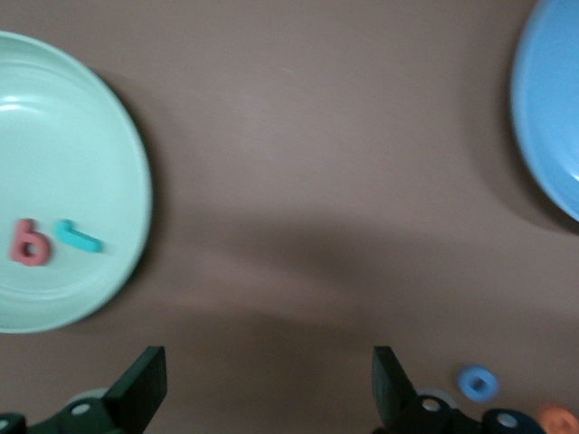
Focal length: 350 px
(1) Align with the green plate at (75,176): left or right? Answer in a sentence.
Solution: In the photo, the green plate is found to the left of the gripper.
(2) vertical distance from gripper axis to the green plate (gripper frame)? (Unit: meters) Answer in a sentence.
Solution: The gripper's vertical error to the green plate, expressed in its own frame, is 0.086 metres up.
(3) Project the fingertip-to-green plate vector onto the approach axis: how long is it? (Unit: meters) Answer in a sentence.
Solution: The forward offset of the green plate from the gripper's fingertips along the tool axis is 0.088 metres.
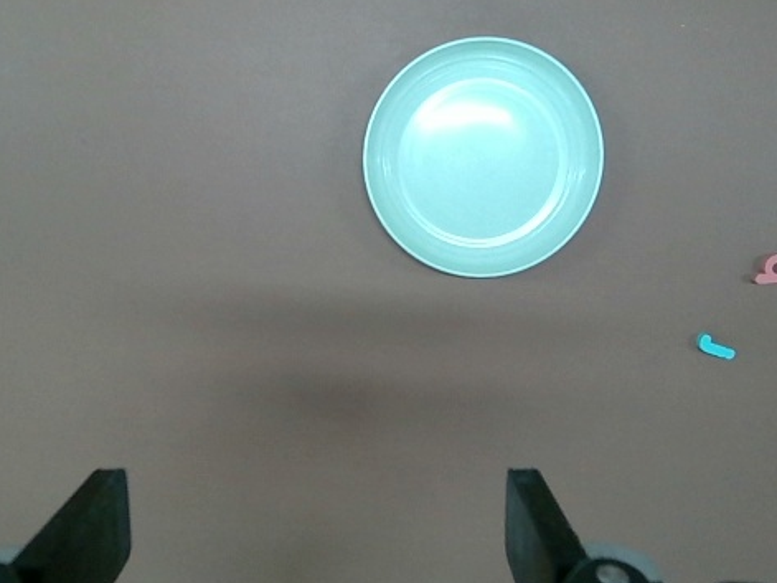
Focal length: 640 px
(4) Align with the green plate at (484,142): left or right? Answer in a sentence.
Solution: In the photo, the green plate is found to the right of the gripper.
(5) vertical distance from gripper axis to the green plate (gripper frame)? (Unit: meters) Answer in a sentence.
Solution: The gripper's vertical error to the green plate, expressed in its own frame, is 0.111 metres up.
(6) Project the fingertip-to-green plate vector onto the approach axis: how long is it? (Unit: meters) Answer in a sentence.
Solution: The forward offset of the green plate from the gripper's fingertips along the tool axis is 0.390 metres.
